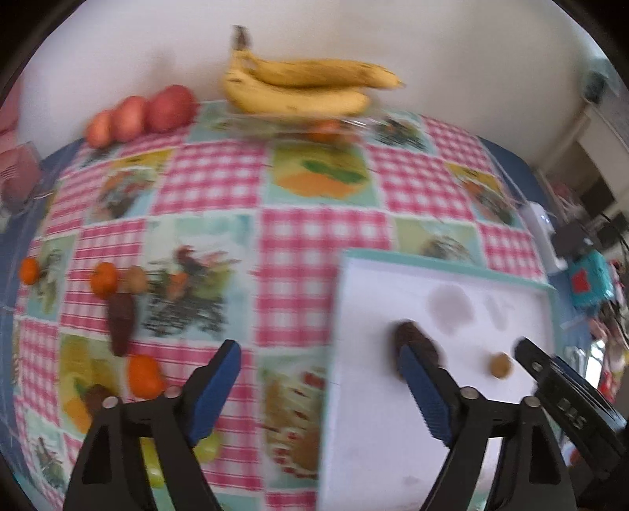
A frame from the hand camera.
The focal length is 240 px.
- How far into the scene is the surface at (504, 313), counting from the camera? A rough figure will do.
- It's 21 centimetres away.
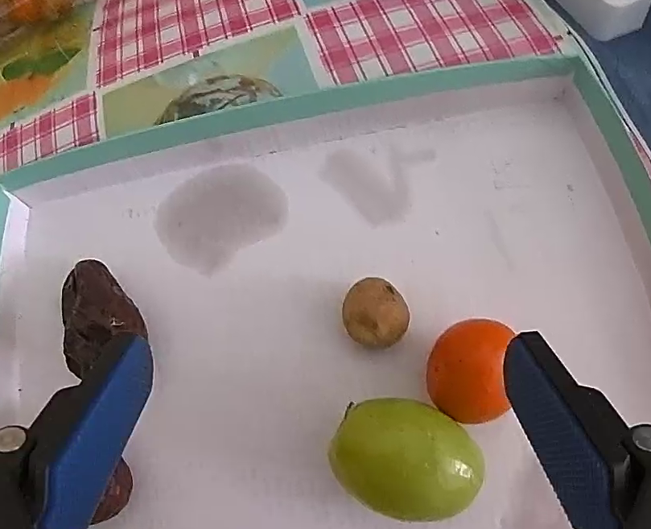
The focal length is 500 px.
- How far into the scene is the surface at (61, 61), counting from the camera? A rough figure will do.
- It's 26 centimetres away.
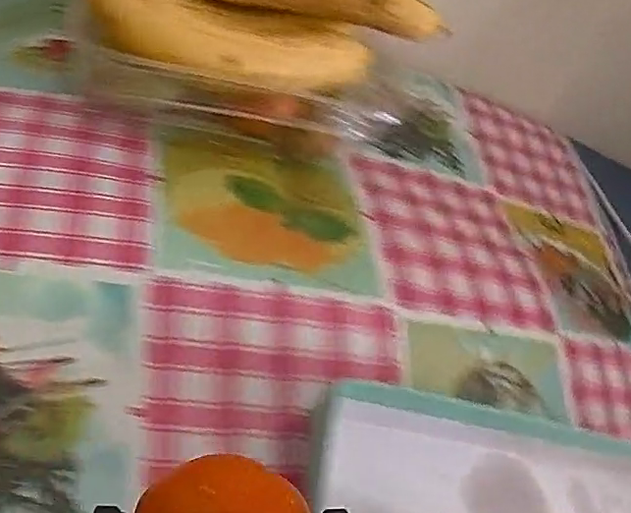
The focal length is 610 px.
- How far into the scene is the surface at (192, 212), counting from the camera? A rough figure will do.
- It's 29 centimetres away.
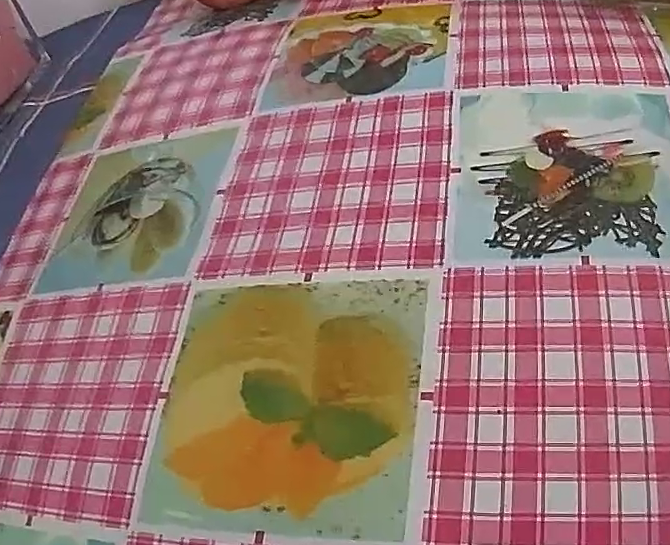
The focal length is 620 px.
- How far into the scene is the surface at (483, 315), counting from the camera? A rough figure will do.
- It's 25 centimetres away.
